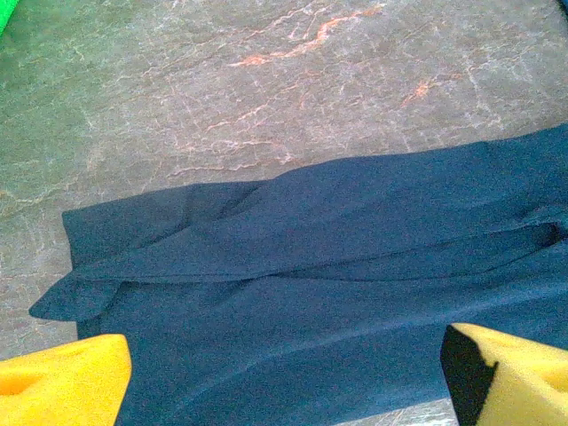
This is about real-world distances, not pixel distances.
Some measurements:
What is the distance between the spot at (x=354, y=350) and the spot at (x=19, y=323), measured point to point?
23.9 centimeters.
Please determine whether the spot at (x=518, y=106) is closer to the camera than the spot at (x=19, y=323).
No.
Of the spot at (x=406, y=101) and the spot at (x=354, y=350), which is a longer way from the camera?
The spot at (x=406, y=101).
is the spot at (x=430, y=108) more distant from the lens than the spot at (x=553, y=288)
Yes.
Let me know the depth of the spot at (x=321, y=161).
30.6 centimeters.
